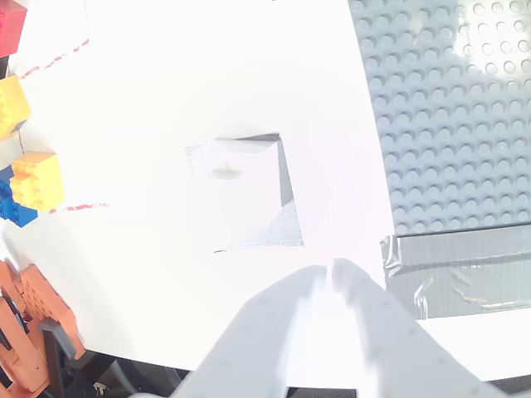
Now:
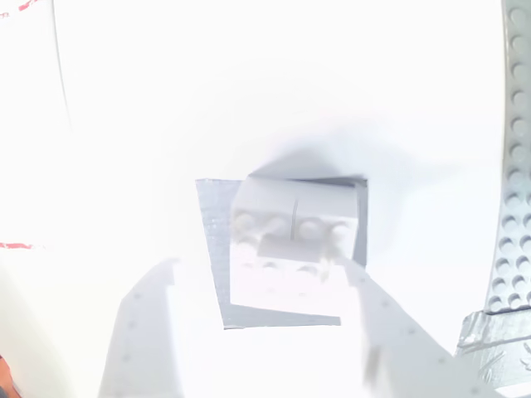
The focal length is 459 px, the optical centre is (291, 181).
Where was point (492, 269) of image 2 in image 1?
[389, 196]
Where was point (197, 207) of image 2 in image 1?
[188, 164]
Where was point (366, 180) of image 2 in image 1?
[278, 134]
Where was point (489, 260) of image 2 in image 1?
[385, 189]
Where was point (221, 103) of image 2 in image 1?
[192, 97]
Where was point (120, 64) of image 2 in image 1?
[137, 81]
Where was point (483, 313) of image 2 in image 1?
[393, 236]
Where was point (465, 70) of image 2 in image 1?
[327, 52]
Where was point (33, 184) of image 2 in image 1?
[94, 162]
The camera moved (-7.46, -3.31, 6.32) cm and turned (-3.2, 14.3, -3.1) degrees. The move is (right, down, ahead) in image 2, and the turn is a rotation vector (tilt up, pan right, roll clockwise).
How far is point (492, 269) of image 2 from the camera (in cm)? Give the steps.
In image 1: (389, 196)
Lens distortion: too large to triangulate
Depth ≈ 13.6 cm
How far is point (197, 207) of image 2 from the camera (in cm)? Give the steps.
In image 1: (188, 164)
Lens distortion: small
Corrected for the turn = (188, 164) rotated by (3.2, -14.3, 3.1) degrees = (59, 126)
Parallax in x = 59 - 197 = -138 px
Pixels from centre = 59 - 291 = -232 px
Depth = (focal length * move right - pixels from centre * move ahead) / parallax = (459 * (-7.46) - (-232) * 6.32) / (-138) = (-3424.14 - (-1466.24)) / (-138) = -1957.9 / (-138) = 14.2 cm
